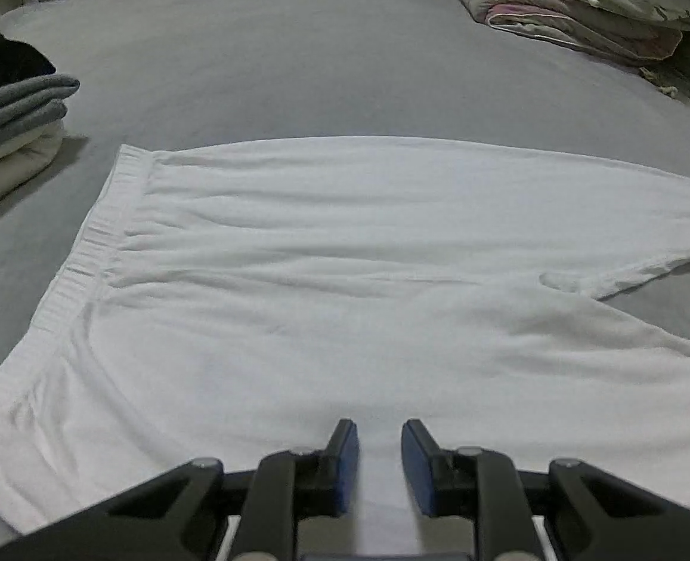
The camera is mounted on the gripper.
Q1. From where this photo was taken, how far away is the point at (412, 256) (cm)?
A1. around 22.3 centimetres

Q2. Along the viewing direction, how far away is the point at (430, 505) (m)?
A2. around 0.093 metres

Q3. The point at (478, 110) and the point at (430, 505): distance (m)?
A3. around 0.393 metres

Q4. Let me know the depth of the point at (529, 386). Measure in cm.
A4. around 17.2 centimetres

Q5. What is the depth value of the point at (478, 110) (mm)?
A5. around 399 millimetres

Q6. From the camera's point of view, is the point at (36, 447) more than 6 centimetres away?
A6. yes

